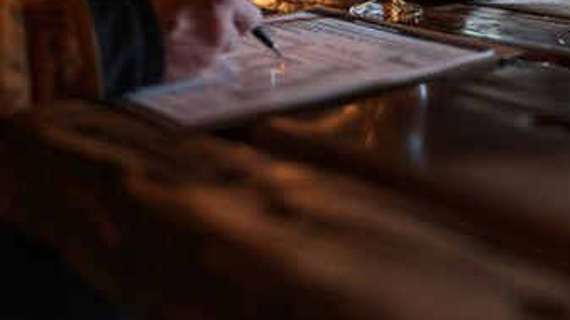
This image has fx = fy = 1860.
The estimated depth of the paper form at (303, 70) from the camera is 48.1 in.
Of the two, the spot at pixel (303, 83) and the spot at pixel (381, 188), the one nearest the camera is the spot at pixel (381, 188).
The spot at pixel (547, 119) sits 44.8 in from the camera.
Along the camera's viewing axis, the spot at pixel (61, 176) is 42.1 in out.
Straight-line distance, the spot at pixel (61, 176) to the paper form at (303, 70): 8.2 in.
